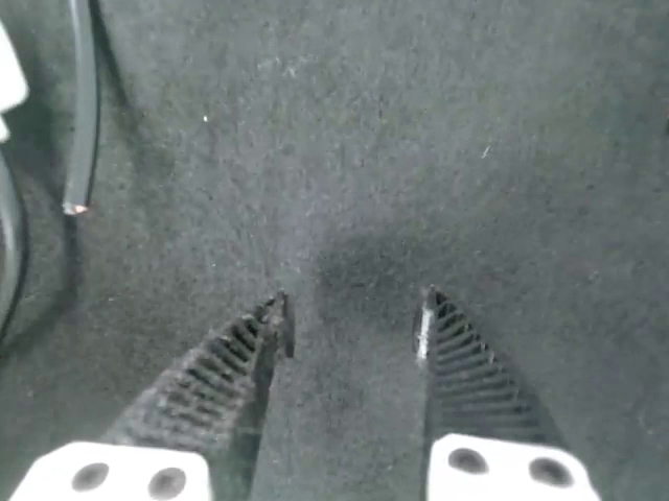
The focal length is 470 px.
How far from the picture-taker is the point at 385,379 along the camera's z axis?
0.14 metres

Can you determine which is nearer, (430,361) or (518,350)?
(430,361)

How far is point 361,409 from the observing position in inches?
5.57

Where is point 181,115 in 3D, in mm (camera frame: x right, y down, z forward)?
(-39, -34, 127)

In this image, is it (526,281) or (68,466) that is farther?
(526,281)

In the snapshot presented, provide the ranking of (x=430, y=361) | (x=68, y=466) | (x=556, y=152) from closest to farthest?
(x=68, y=466)
(x=430, y=361)
(x=556, y=152)

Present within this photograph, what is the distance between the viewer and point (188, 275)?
0.14 metres

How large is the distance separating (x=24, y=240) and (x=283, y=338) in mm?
81

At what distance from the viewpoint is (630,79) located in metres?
0.12

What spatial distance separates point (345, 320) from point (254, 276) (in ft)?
0.10

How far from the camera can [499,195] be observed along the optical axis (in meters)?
0.13

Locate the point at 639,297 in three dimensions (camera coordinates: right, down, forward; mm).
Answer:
(86, 15, 131)

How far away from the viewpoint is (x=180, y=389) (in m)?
0.09

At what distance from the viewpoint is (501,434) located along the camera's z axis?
0.270 ft

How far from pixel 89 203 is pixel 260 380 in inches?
2.76

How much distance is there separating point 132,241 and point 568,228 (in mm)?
120

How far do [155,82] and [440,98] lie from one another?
0.246 ft

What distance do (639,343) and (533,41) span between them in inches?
3.47

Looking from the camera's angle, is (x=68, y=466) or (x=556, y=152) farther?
(x=556, y=152)

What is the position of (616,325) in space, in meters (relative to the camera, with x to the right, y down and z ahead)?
(0.080, 0.023, 0.133)

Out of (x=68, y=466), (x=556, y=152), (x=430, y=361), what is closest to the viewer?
(x=68, y=466)

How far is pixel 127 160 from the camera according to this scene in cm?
13.0

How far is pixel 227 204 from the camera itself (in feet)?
0.43
